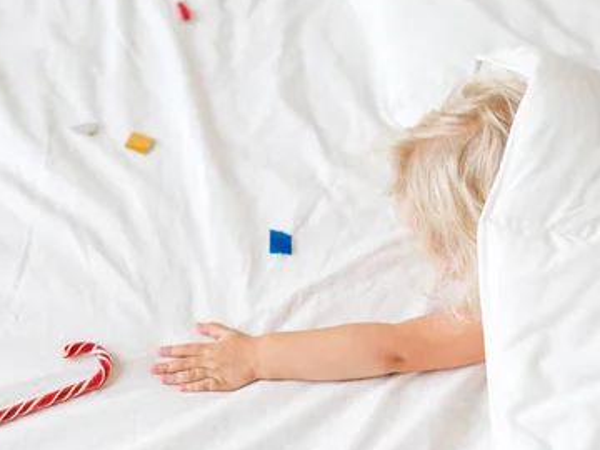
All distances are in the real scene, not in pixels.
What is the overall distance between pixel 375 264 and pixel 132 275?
0.28 metres

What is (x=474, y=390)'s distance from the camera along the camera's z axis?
1.04 meters

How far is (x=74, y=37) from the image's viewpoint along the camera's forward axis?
137 cm

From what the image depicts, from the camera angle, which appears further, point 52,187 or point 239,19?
point 239,19

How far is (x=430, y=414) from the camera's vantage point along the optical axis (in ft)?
3.26

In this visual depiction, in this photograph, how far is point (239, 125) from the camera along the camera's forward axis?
1.29m

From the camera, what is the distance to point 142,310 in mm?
1098

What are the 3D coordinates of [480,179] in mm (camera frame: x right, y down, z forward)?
(195, -49, 1047)

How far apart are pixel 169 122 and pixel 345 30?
0.30m

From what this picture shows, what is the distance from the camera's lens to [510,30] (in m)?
1.34

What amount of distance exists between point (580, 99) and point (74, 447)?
0.62 meters

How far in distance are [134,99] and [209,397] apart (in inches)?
18.5

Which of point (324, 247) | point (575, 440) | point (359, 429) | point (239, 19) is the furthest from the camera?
point (239, 19)

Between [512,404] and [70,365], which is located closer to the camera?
[512,404]

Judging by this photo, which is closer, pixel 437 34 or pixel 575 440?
pixel 575 440

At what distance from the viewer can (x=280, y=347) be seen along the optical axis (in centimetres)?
104

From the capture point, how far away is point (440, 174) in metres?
1.06

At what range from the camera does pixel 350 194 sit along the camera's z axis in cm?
122

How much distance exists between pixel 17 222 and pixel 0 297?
0.11m

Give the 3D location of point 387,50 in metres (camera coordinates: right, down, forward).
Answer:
(0.12, -0.24, 1.35)

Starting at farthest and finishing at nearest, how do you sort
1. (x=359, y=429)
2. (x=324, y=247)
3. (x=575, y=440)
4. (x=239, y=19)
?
(x=239, y=19) → (x=324, y=247) → (x=359, y=429) → (x=575, y=440)

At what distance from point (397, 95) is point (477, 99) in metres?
0.23

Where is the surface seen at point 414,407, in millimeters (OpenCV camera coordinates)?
(120, 192, 1014)
